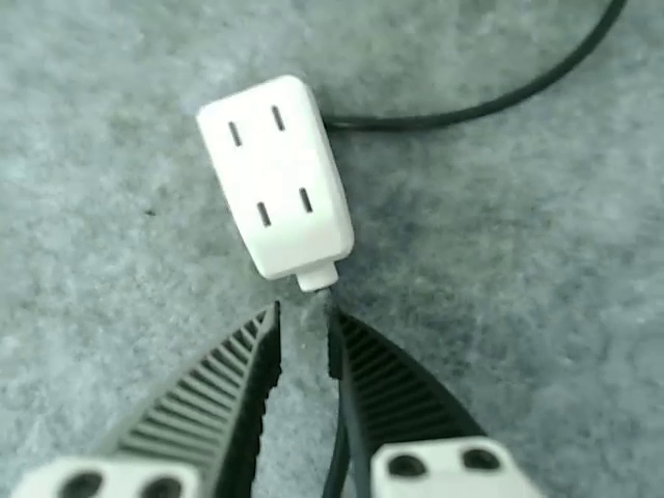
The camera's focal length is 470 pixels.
Question: Is the outlet block's width bigger than 0.06 m? Return a boolean.
Answer: False

Question: The outlet block length? Answer in meters.
Answer: About 0.058 m

Question: distance camera the outlet block
Answer in meters.
Answer: About 0.123 m

